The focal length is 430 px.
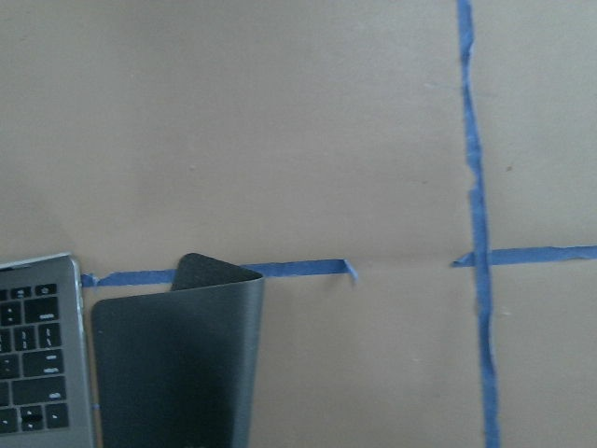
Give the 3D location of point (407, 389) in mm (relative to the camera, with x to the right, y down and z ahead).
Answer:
(71, 110, 284)

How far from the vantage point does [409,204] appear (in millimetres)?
290

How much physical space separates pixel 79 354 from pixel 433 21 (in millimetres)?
335

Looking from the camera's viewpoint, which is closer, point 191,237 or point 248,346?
point 248,346

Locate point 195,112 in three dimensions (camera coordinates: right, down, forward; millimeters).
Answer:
(-75, -79, 309)

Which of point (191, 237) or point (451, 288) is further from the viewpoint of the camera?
point (191, 237)

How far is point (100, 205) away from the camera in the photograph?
12.34 inches

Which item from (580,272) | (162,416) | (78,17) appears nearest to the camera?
(580,272)

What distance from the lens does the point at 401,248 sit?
289 millimetres

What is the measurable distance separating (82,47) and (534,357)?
1.259ft

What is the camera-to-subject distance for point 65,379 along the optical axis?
300mm

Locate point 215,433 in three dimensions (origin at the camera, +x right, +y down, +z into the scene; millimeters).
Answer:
(-56, 141, 287)

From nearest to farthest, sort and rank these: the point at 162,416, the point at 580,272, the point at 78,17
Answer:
the point at 580,272, the point at 162,416, the point at 78,17

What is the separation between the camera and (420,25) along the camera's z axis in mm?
295

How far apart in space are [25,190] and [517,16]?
0.37 meters

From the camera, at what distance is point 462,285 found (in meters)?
0.28

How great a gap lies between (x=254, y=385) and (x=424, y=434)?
117 millimetres

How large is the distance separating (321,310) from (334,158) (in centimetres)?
10.4

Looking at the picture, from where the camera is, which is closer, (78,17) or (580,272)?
(580,272)

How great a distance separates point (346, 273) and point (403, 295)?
0.04 metres

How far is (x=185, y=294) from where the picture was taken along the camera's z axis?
0.976 ft

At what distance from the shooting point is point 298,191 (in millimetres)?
298

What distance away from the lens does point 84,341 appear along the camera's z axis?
0.995ft
